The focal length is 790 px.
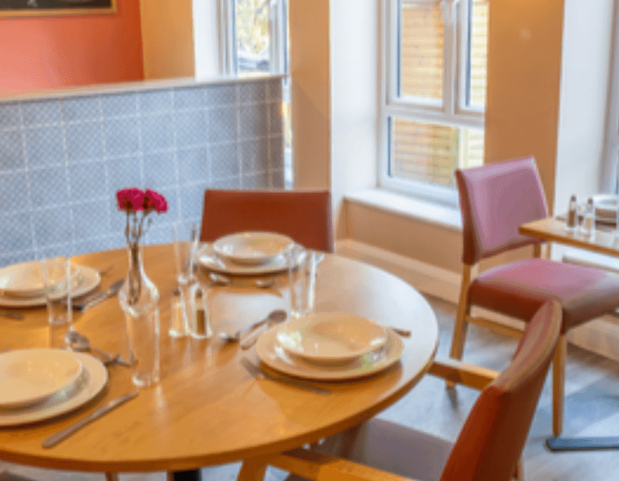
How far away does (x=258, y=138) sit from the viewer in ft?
14.2

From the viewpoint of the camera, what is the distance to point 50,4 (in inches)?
198

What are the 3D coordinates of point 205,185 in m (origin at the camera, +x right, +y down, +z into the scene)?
(-0.55, -0.29, 4.17)

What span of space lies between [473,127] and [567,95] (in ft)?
2.47

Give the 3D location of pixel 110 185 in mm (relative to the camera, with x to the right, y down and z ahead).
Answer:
(-980, -269, 3840)

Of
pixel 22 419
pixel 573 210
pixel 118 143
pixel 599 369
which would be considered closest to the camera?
pixel 22 419

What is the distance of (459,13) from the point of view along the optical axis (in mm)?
3783

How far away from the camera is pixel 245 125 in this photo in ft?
13.9

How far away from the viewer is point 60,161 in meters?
3.66

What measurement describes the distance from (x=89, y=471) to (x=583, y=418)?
6.57 feet

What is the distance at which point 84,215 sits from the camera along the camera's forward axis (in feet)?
12.5

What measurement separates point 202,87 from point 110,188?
709 millimetres

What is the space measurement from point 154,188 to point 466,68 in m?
1.64

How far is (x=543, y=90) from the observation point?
314cm

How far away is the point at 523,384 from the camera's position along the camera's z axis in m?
1.32

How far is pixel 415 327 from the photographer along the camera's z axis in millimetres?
1732

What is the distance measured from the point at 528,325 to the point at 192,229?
0.75m

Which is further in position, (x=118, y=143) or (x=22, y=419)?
(x=118, y=143)

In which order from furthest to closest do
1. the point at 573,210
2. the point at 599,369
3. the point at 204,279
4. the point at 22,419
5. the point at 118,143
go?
1. the point at 118,143
2. the point at 599,369
3. the point at 573,210
4. the point at 204,279
5. the point at 22,419

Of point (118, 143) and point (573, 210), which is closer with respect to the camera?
point (573, 210)

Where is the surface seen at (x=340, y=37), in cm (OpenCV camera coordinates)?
(16, -103, 397)

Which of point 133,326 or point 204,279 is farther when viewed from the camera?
point 204,279

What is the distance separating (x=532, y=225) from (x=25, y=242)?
230 cm
